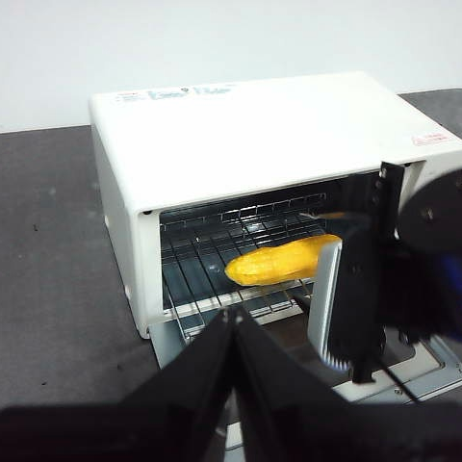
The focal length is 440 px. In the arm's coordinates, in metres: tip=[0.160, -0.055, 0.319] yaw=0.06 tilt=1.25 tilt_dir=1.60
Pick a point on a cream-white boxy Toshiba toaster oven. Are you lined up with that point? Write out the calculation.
Cream-white boxy Toshiba toaster oven: at (216, 172)
Spot straight below the gripper: below the image
Offset right in the image ≈ -0.006 m
Offset up in the image ≈ 0.249 m
Image right, in the arm's axes = (cos(yaw), sin(yaw)) = (cos(0.06), sin(0.06)) = (0.998, 0.060)
Image up, in the arm's axes = (-sin(yaw), cos(yaw)) = (-0.060, 0.998)
Move = offset right × image right + offset up × image up = -0.006 × (0.998, 0.060) + 0.249 × (-0.060, 0.998) = (-0.021, 0.248) m
Target = tip + move = (0.160, -0.055) + (-0.021, 0.248) = (0.139, 0.193) m
Length of the move = √((-0.021)² + 0.248²) = 0.249 m
Lined up (within 0.02 m)? 0.249 ≥ 0.02, so no
